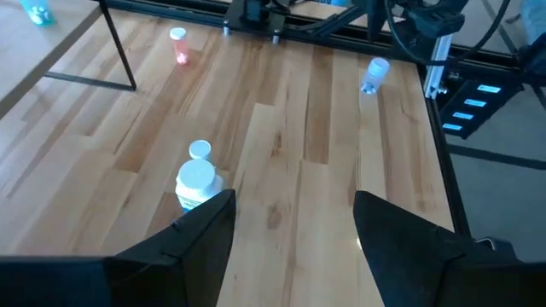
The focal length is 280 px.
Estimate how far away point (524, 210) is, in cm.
137.5
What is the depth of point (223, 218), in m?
0.084
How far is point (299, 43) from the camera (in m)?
0.598
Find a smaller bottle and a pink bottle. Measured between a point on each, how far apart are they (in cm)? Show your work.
Smaller bottle: pixel (378, 67), depth ≈ 48.2 cm
Pink bottle: pixel (179, 32), depth ≈ 47.5 cm
Gap across the image ≈ 35.1 cm
Depth gap = 48.2 - 47.5 = 0.7 cm
Straight-line distance = sqrt(gap across the image^2 + depth gap^2) = sqrt(35.1^2 + 0.7^2) = 35.1 cm
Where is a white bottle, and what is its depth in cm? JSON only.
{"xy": [200, 183], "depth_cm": 29.3}
